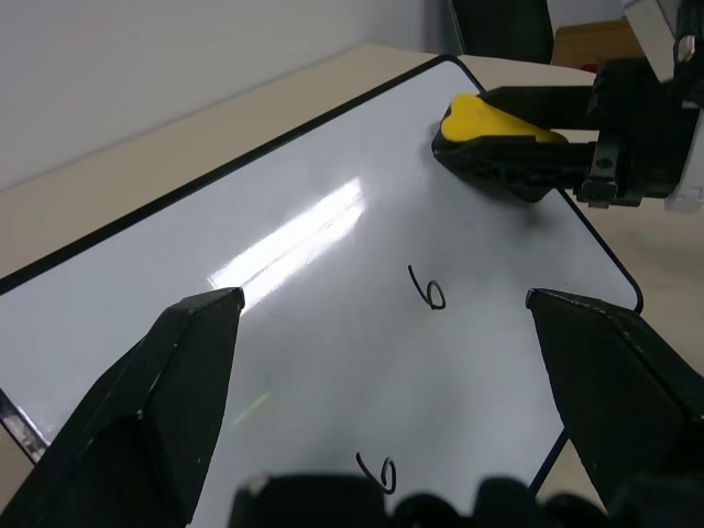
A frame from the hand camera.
> I need the actual distance from the surface at column 327, row 296 to the surface at column 457, row 278, not the on-screen one. Reply in plain English.
It comes to 69 mm.
> How much distance separates the camera from the surface at column 657, row 353? Reply in plain English.
It's about 68 mm away.
> Quick one: depth of the surface at column 457, row 278? Reply in plain English.
It's roughly 211 mm from the lens.
> When you look at this picture and think about how far things are from the camera, which would you say is nearer, the surface at column 560, row 501 or the surface at column 672, row 124? Reply in plain English.
The surface at column 560, row 501 is closer.
> What's the distance to the surface at column 327, row 296 from the camera position? Reply in plain English.
178 mm from the camera.
> Tell me how far it is between the surface at column 560, row 501 and the surface at column 672, row 124. Reply in plain English.
About 174 mm.
> The surface at column 591, row 187 is how far from the camera? Reply in plain English.
About 188 mm from the camera.
